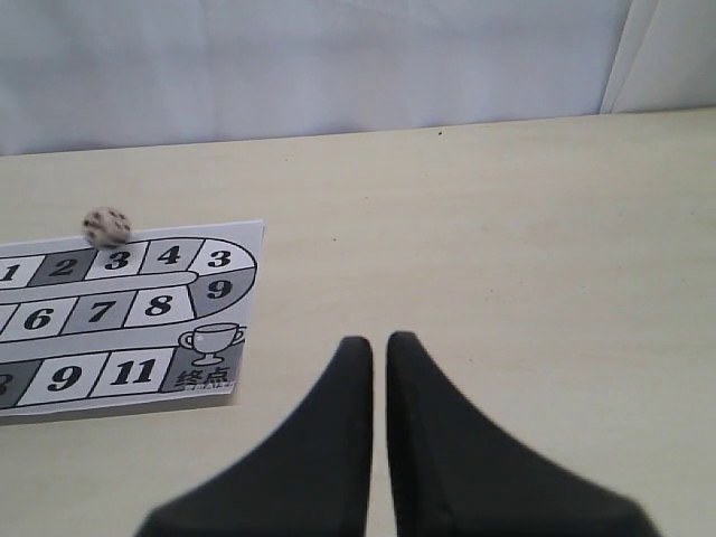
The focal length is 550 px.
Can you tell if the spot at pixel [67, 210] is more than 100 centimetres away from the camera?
No.

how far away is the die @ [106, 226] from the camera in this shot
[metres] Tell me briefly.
Relative to the camera, the die @ [106, 226] sits at a depth of 0.494 metres.

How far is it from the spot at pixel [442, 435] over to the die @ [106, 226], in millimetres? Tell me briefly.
From the spot at pixel [442, 435] to the die @ [106, 226] it is 483 millimetres.

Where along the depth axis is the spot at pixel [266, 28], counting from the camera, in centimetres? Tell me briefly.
The spot at pixel [266, 28] appears at a camera distance of 60.9 centimetres.

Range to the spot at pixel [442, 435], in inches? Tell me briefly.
The camera sees the spot at pixel [442, 435] at a depth of 2.9 inches.

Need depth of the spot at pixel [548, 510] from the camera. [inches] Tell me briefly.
The spot at pixel [548, 510] sits 2.1 inches from the camera.

